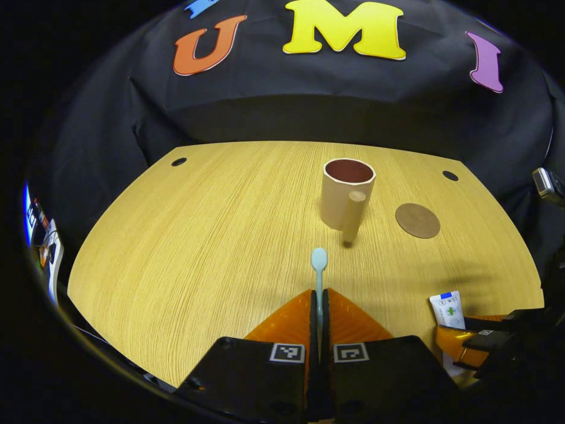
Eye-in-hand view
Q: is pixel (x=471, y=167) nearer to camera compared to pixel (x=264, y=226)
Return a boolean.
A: False
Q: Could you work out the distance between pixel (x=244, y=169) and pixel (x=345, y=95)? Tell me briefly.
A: The distance is about 37.5 centimetres.
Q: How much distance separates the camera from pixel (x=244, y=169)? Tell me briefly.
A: Looks like 48.7 centimetres.
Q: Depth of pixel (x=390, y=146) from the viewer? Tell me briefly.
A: Around 51.7 centimetres.
